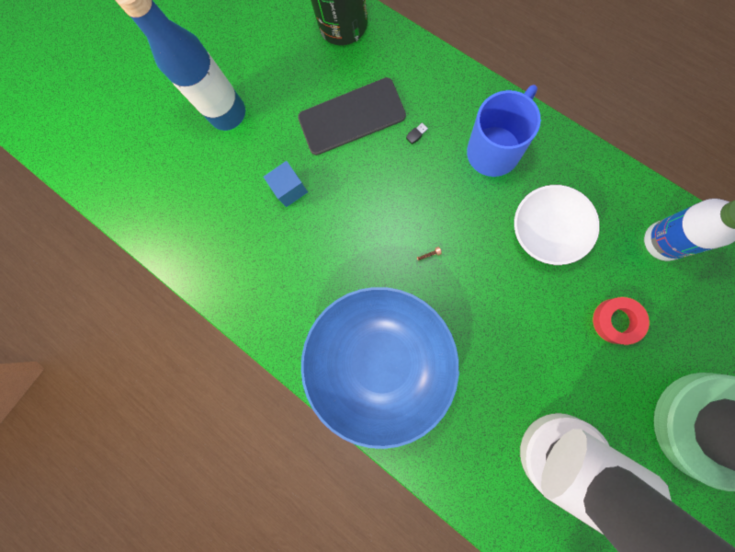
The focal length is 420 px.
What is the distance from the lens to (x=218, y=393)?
1.293 m

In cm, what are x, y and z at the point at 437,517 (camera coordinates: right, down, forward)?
(19.9, 68.4, 118.2)

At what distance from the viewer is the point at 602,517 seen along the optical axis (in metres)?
0.349

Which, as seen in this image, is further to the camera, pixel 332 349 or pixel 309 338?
pixel 332 349

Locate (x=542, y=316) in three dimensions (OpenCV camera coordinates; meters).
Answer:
(0.233, 0.055, 0.556)

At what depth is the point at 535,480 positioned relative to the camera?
499 mm

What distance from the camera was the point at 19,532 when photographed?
1294 mm

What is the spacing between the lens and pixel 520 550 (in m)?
0.521

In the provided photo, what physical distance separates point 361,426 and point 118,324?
1.154 meters

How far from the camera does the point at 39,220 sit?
143.7 centimetres

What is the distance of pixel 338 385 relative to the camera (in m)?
0.557

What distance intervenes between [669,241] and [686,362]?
0.159 metres

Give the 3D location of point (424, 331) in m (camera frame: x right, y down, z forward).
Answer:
(0.075, 0.073, 0.548)

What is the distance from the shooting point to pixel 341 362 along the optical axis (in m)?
0.567

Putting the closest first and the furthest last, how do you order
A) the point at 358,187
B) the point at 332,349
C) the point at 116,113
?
the point at 332,349, the point at 358,187, the point at 116,113

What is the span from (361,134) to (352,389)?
362 mm

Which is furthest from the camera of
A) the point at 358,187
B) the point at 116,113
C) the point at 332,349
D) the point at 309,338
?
the point at 116,113

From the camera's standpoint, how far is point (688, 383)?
0.501m

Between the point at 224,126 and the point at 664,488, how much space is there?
2.277ft

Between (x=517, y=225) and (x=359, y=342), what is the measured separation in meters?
0.263

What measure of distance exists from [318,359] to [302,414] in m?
0.787

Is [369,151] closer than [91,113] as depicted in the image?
Yes

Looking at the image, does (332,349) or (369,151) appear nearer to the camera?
(332,349)
